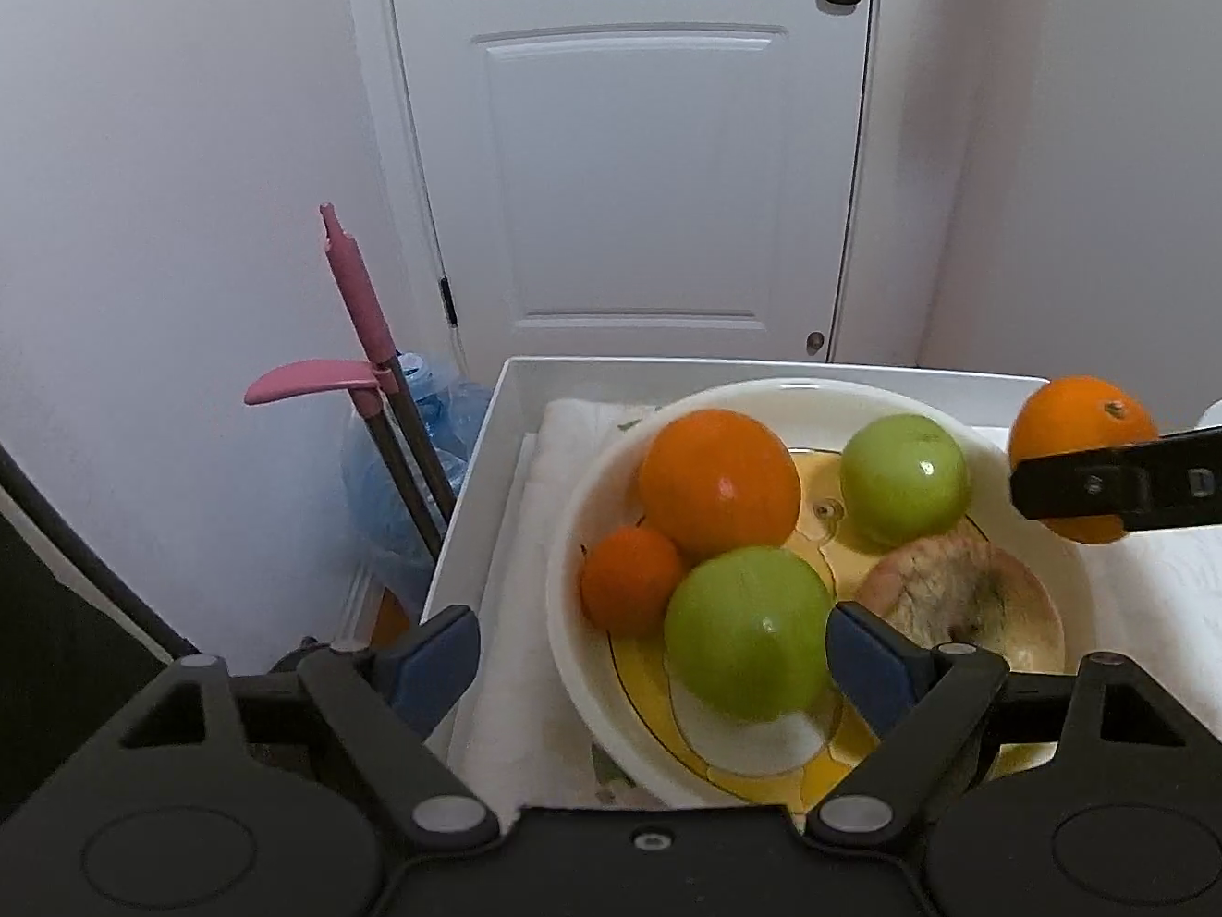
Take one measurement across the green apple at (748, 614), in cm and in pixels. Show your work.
Real size ≈ 5.5 cm
Edges: (744, 725), (752, 547)
Size in the image = √((752 − 744)² + (725 − 547)²) = 178 px
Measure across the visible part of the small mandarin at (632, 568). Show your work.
Real size ≈ 3.8 cm
Edges: (604, 631), (651, 529)
Size in the image = √((651 − 604)² + (631 − 529)²) = 112 px
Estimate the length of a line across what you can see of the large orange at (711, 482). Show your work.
Real size ≈ 6.0 cm
Edges: (635, 497), (794, 467)
Size in the image = √((794 − 635)² + (497 − 467)²) = 162 px
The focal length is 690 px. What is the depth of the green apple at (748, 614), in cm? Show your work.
Distance = focal length × real size ÷ size in the image = 690 × 5.5 ÷ 178 = 21.3 cm
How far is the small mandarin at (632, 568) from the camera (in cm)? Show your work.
Distance = focal length × real size ÷ size in the image = 690 × 3.8 ÷ 112 = 23.4 cm
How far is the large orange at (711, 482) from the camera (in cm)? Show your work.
Distance = focal length × real size ÷ size in the image = 690 × 6.0 ÷ 162 = 25.6 cm
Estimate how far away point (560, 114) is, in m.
1.037
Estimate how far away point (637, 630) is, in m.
0.227
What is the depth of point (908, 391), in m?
0.305
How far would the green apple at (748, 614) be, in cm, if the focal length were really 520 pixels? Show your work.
Distance = focal length × real size ÷ size in the image = 520 × 5.5 ÷ 178 = 16.1 cm
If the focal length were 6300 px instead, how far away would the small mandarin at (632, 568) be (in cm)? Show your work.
Distance = focal length × real size ÷ size in the image = 6300 × 3.8 ÷ 112 = 213.8 cm
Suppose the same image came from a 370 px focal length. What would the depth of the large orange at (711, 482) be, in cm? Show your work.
Distance = focal length × real size ÷ size in the image = 370 × 6.0 ÷ 162 = 13.7 cm
